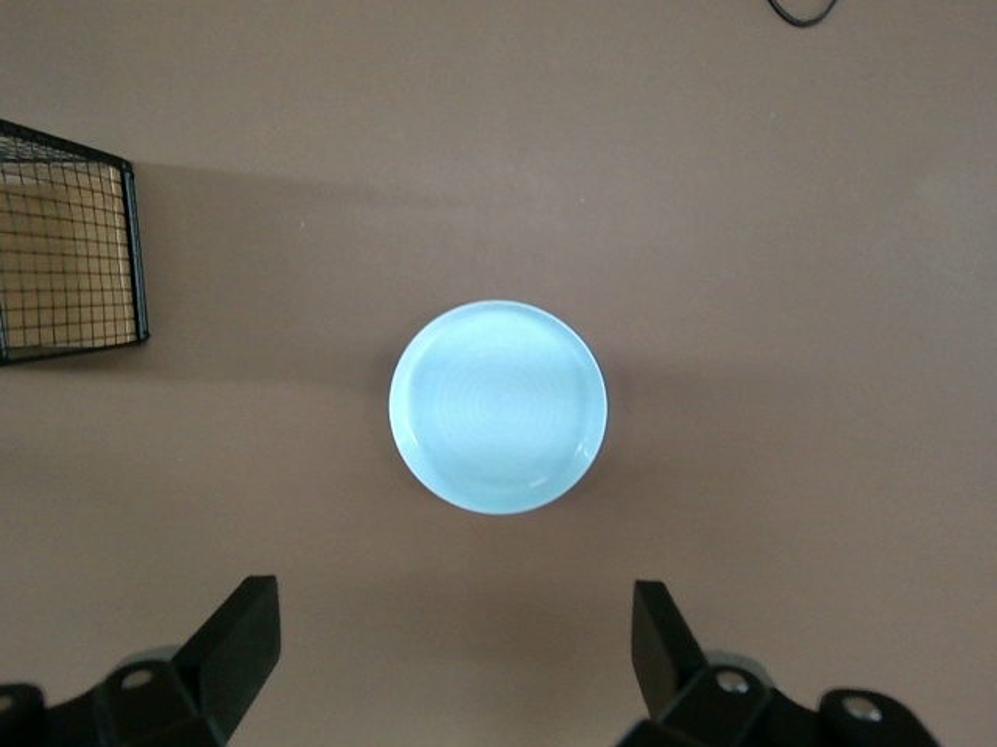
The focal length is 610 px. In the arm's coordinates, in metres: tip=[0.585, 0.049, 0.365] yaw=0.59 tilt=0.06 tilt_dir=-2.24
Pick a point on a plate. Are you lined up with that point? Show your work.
Plate: at (496, 400)
Spot straight below the gripper: (510, 387)
Offset right in the image: about -0.013 m
Offset up in the image: about -0.011 m
Image right, in the arm's axes = (cos(yaw), sin(yaw)) = (cos(0.59), sin(0.59)) = (0.831, 0.556)
Image up, in the arm's axes = (-sin(yaw), cos(yaw)) = (-0.556, 0.831)
Move = offset right * image right + offset up * image up = -0.013 * (0.831, 0.556) + (-0.011) * (-0.556, 0.831) = (-0.005, -0.016) m
Target = tip + move = (0.585, 0.049) + (-0.005, -0.016) = (0.580, 0.033) m
Length of the move = sqrt((-0.005)^2 + (-0.016)^2) = 0.017 m
Lined up (within 0.02 m)? 0.017 < 0.02, so yes
